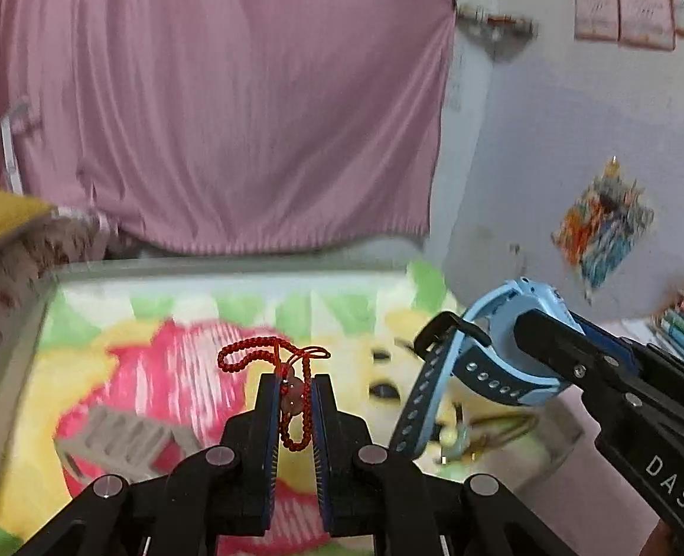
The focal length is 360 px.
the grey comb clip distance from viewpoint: 10.8 cm
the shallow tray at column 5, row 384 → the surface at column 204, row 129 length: 108.7 cm
